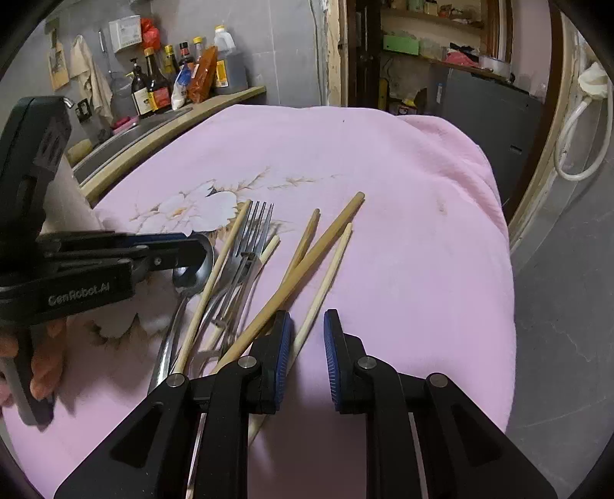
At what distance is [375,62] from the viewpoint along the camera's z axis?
3.388ft

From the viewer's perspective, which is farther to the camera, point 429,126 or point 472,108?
point 472,108

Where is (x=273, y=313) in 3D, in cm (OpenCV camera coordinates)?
(-1.7, 3.1, 12.6)

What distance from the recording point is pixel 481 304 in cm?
11.6

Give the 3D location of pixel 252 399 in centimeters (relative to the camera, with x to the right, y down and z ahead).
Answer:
(-1.7, 4.6, 6.4)

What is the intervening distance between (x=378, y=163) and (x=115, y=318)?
0.894ft

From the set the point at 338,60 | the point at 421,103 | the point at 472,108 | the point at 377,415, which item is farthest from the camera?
the point at 421,103

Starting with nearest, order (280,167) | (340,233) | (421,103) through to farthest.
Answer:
(340,233)
(280,167)
(421,103)

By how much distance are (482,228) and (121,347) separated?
28.7 cm

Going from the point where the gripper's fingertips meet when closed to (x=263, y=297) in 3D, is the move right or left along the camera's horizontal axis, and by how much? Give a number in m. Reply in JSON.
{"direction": "left", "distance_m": 0.026}

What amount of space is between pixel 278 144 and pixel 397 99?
1.756 meters

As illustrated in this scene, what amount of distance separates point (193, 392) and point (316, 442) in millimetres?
61

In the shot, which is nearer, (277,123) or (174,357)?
(174,357)

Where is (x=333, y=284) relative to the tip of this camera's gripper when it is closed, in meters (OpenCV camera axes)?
(0.016, -0.020, 0.011)

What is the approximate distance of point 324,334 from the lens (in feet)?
0.381

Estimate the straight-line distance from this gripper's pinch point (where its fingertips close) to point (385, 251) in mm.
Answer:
70

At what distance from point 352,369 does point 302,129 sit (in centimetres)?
29.9

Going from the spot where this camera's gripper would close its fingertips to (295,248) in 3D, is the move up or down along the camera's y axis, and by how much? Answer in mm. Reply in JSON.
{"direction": "up", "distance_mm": 42}

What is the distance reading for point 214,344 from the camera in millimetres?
119

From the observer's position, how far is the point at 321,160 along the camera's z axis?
233 mm

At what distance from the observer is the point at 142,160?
1.198 feet

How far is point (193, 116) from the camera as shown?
0.454 m

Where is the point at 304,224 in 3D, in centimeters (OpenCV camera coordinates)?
(0.0, -2.4, 17.7)

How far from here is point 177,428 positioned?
0.151 feet

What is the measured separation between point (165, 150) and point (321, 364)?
0.393 m

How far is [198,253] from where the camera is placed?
0.495 ft

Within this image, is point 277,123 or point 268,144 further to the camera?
point 277,123
